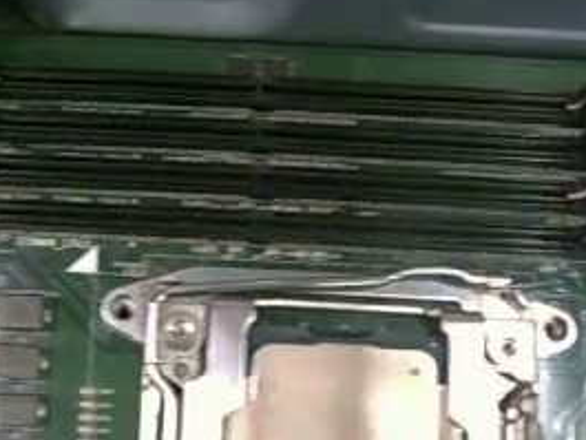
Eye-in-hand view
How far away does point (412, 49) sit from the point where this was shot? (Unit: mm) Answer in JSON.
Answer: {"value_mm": 211}
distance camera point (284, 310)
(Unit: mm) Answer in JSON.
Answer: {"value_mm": 189}
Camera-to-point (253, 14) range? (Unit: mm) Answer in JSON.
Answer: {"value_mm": 200}
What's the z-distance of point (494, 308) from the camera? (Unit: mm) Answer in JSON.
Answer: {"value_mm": 195}
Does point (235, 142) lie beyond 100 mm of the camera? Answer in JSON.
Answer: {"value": true}
